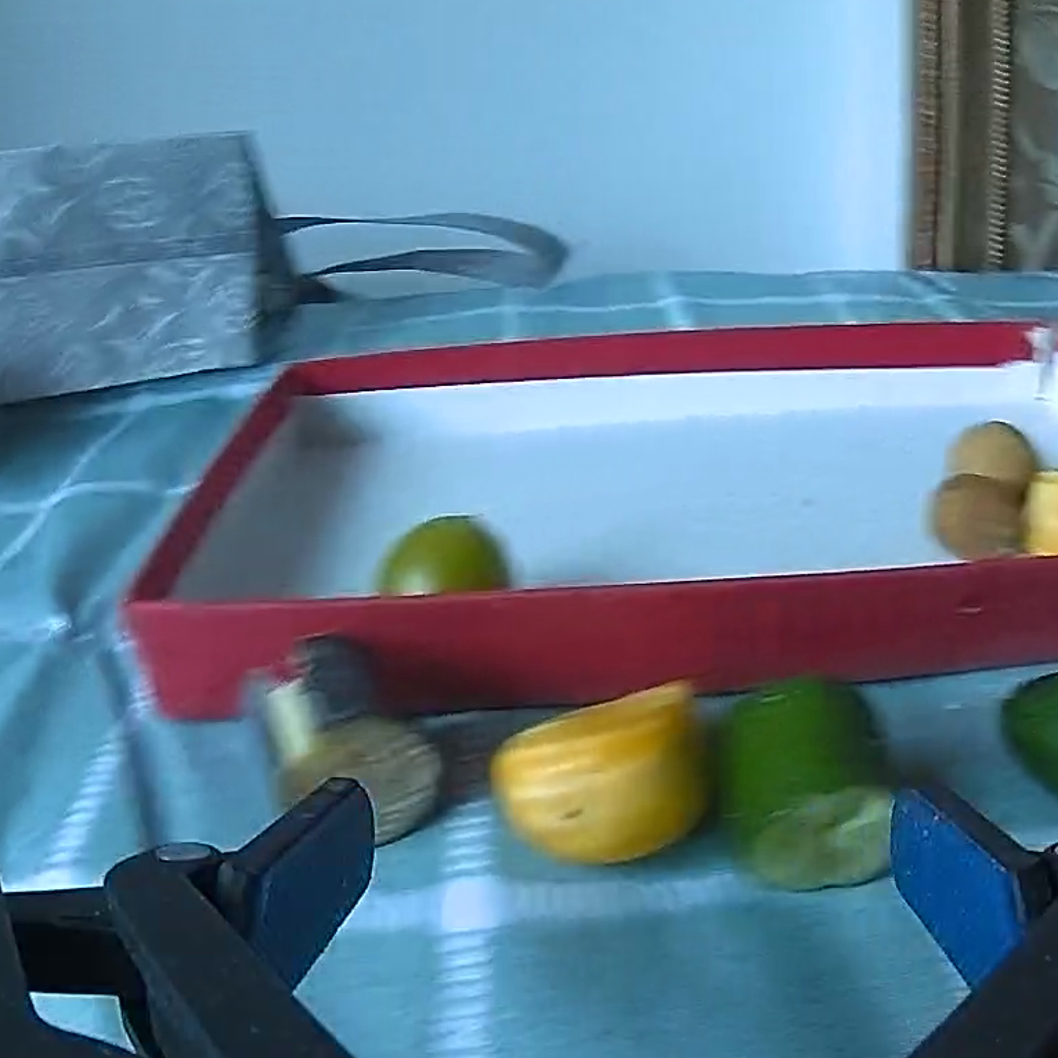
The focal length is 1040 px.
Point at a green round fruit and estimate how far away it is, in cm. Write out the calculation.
Location: (450, 553)
Edges: (383, 559), (503, 550)
Size in pixels = √((503 - 383)² + (559 - 550)²) = 120 px
Physical size ≈ 2.9 cm
Distance from the camera = focal length · physical size / size in pixels = 1040 · 2.9 / 120 = 25.1 cm
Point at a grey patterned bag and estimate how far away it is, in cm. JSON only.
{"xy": [65, 266], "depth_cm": 44.0}
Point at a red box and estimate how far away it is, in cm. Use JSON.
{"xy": [703, 509], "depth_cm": 33.2}
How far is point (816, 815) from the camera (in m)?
0.175
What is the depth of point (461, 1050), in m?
0.159
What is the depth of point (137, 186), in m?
0.436
